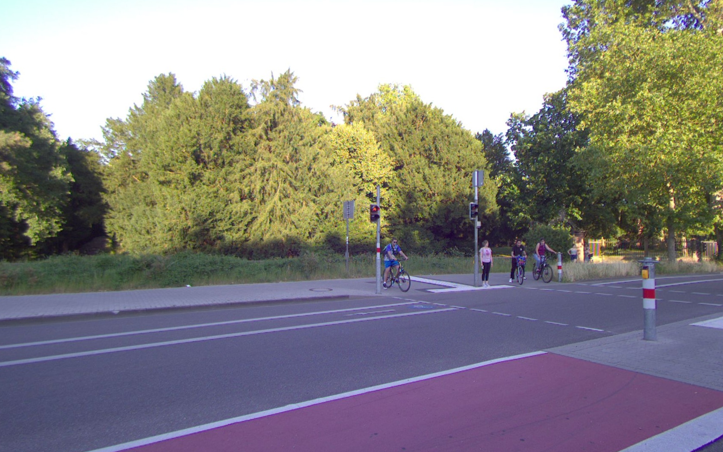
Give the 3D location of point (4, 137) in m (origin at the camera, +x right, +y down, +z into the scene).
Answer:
(-22.55, -5.35, 26.42)

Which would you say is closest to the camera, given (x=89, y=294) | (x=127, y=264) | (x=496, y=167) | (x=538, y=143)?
(x=89, y=294)

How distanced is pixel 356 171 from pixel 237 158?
12.2 m

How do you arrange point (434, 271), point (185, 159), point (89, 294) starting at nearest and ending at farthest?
1. point (89, 294)
2. point (434, 271)
3. point (185, 159)

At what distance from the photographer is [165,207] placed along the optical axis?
3243cm

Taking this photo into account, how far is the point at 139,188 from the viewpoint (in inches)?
1516

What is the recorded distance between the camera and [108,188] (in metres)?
40.3

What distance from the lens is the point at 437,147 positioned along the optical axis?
40.5 meters

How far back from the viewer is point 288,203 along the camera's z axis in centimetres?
3490

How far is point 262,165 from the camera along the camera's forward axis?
127 feet

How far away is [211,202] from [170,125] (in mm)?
7308

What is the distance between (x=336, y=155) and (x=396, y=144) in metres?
5.93

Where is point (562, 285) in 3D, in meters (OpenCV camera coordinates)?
(7.27, 2.07, 15.21)

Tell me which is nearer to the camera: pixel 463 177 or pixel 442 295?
pixel 442 295

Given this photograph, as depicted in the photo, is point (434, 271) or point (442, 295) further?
point (434, 271)

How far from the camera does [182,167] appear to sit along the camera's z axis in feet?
104

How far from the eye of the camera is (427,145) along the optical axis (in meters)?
41.5

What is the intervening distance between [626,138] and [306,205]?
22700 mm

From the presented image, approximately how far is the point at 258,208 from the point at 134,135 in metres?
12.8

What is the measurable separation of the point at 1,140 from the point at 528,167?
152ft

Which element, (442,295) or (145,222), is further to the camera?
(145,222)

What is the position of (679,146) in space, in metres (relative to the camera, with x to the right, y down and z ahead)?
(18.72, -4.49, 24.82)

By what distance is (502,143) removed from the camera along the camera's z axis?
5995cm
